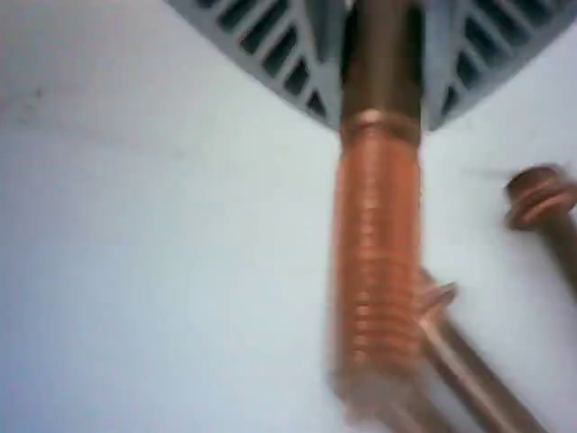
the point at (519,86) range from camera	0.19 m
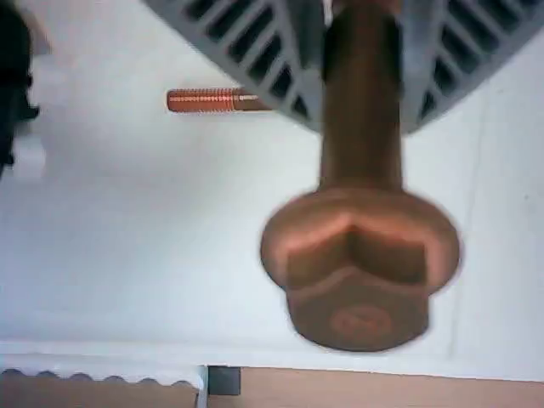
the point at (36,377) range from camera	0.28 m
